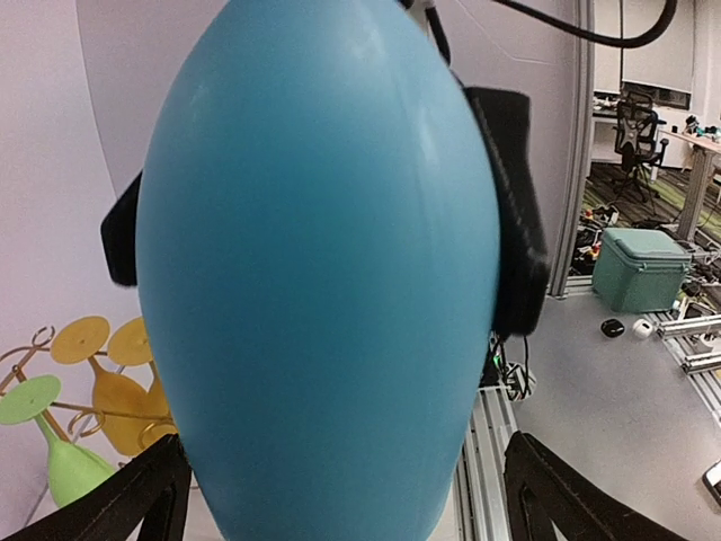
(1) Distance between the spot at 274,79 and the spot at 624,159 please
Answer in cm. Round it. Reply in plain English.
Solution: About 465 cm, straight-line.
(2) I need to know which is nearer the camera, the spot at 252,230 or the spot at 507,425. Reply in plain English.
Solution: The spot at 252,230, by the look of it.
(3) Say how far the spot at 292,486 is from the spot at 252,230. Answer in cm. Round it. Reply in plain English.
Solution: roughly 5 cm
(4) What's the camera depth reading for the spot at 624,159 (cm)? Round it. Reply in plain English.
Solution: Around 338 cm.
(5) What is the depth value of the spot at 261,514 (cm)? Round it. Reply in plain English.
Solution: It's roughly 7 cm from the lens.
